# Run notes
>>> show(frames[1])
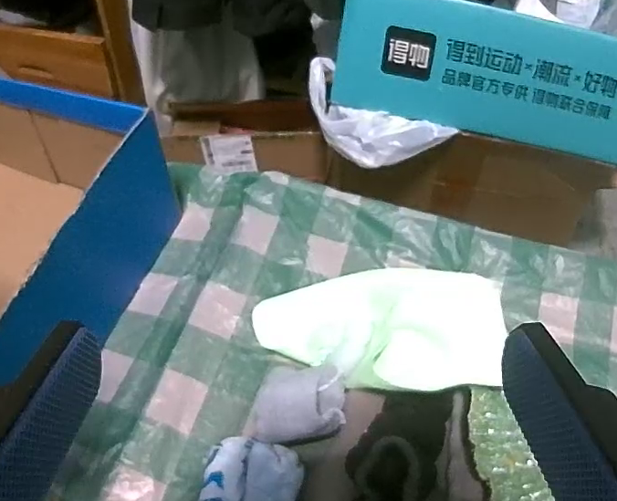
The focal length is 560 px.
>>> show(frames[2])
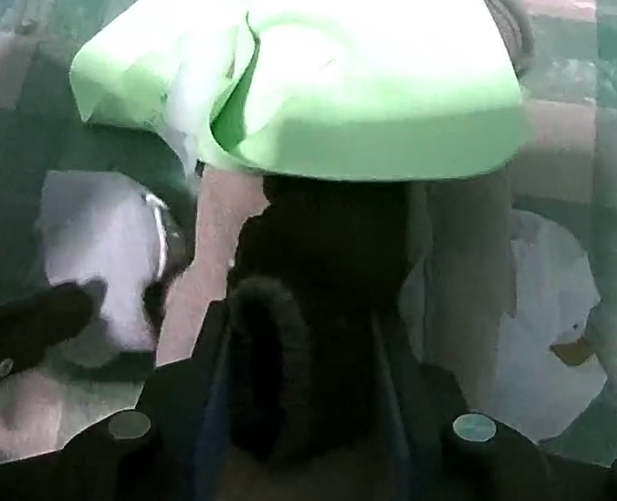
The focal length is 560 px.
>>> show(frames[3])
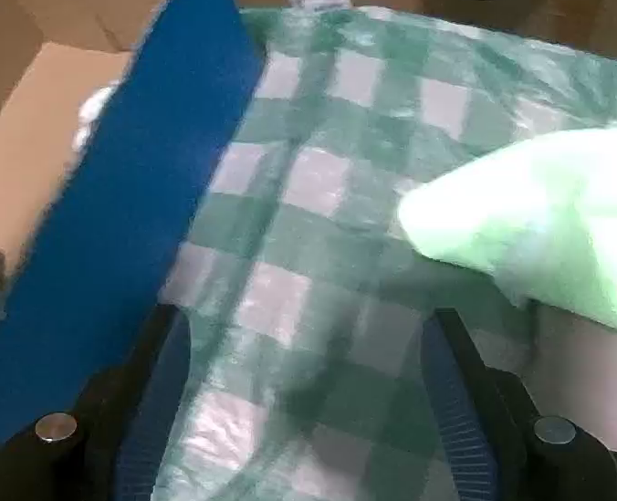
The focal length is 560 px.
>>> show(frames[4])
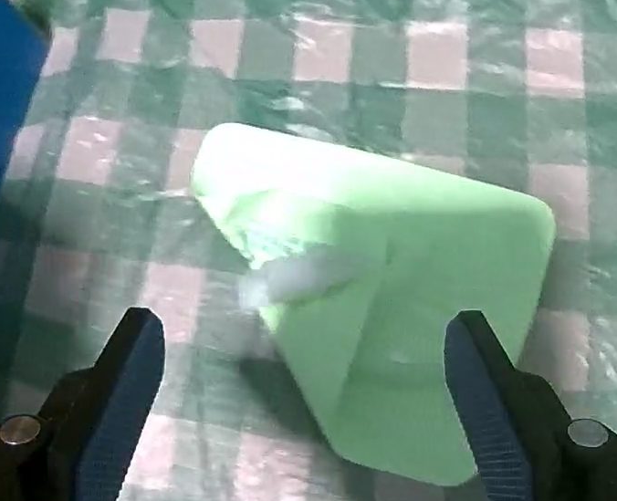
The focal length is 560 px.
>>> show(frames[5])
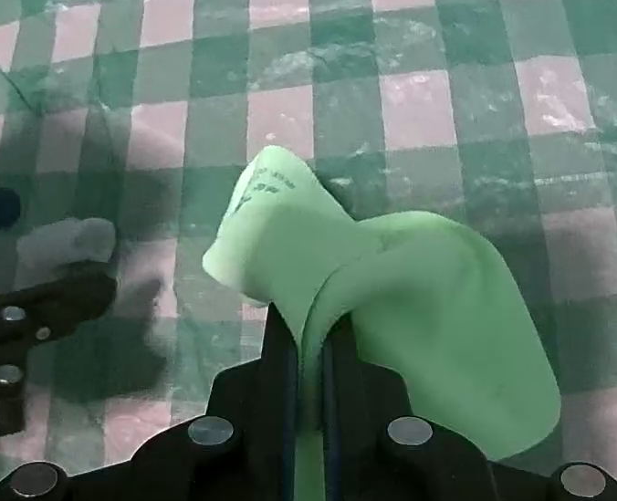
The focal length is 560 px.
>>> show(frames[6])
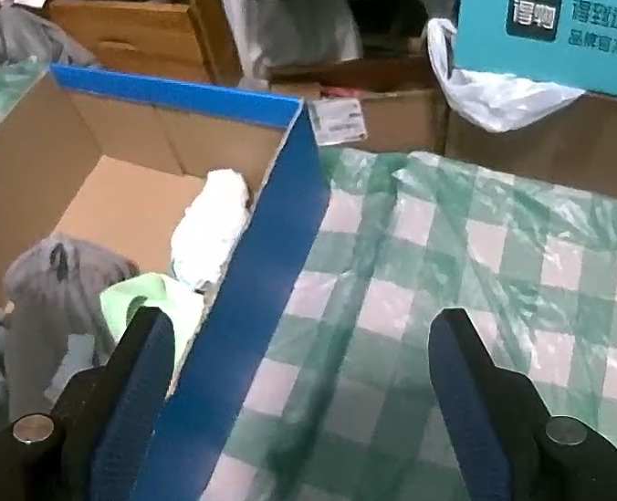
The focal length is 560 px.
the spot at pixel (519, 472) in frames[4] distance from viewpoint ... 7 centimetres
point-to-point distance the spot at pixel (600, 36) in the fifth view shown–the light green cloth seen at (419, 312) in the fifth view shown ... 17 centimetres
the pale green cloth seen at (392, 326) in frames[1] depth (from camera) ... 34 centimetres
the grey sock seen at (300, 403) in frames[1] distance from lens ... 29 centimetres
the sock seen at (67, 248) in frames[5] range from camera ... 24 centimetres
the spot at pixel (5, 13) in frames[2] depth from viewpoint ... 22 centimetres
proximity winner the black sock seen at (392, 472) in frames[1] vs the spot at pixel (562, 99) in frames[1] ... the black sock seen at (392, 472) in frames[1]
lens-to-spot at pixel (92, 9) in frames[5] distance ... 28 centimetres
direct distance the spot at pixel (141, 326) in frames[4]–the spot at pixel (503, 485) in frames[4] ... 7 centimetres
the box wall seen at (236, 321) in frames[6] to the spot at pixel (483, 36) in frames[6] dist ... 39 centimetres
